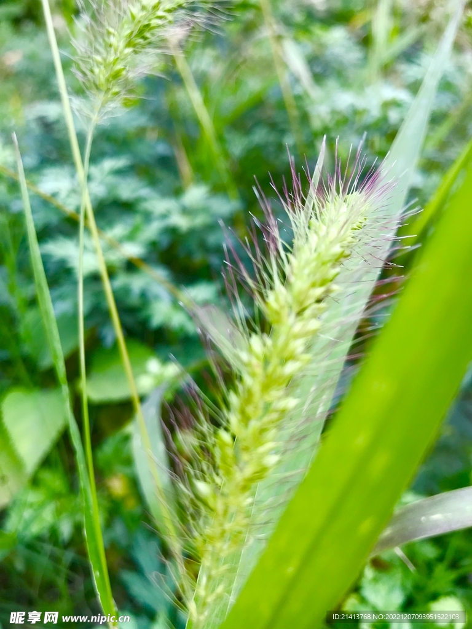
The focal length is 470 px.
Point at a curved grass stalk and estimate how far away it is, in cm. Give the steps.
Location: (74, 430)
Edges: (17, 143), (111, 623)
Apparent size = √((111 − 17)² + (623 − 143)²) = 489 px
True size ≈ 11.0 cm
Depth = focal length × true size ÷ apparent size = 470 × 11.0 ÷ 489 = 10.6 cm
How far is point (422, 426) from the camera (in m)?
0.07
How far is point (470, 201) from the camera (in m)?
0.07
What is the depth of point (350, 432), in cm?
7.1
